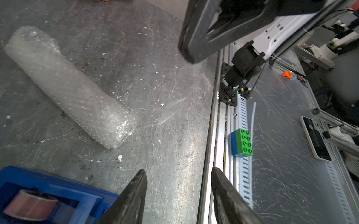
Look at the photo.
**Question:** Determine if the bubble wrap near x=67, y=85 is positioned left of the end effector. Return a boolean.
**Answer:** True

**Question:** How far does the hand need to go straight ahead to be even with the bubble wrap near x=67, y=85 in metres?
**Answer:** 0.166 m

